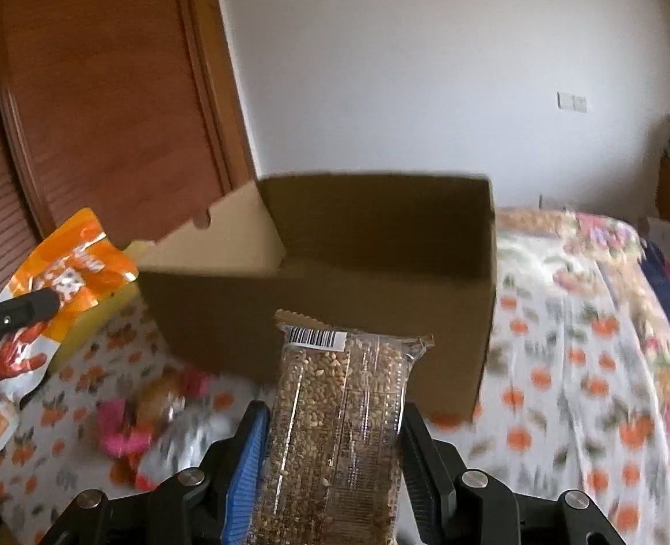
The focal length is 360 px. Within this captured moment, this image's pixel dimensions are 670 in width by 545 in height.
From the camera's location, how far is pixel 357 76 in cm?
179.5

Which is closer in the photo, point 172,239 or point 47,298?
point 47,298

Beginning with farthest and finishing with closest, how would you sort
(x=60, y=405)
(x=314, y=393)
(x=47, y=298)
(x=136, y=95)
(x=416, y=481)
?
(x=136, y=95) → (x=60, y=405) → (x=47, y=298) → (x=314, y=393) → (x=416, y=481)

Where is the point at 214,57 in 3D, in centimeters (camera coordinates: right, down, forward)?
(-69.9, -130.4, 174.9)

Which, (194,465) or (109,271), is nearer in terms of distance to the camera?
(109,271)

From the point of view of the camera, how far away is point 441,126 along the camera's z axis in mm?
1786

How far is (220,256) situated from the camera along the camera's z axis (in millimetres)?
401

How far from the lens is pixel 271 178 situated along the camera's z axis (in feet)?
1.51

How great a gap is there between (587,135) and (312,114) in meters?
1.59

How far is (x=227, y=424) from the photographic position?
0.25 m

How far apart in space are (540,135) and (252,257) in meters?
1.82

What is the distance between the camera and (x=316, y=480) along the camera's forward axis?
0.290 ft

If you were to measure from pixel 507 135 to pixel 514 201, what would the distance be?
1.269ft

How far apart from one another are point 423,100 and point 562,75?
0.80m

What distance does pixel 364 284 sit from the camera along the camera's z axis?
0.20 metres

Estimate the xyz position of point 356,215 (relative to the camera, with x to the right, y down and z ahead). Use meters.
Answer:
(0.026, -0.072, 0.443)

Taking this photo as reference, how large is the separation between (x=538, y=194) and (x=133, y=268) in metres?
2.06

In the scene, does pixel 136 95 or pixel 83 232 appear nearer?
pixel 83 232

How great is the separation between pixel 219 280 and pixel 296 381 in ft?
0.51

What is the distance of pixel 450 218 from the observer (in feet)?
1.30

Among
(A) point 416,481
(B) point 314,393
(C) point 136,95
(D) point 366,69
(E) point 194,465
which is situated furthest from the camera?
(D) point 366,69

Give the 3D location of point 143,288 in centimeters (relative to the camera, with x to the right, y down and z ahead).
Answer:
(-17.7, 1.0, 29.5)

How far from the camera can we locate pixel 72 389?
0.33 metres
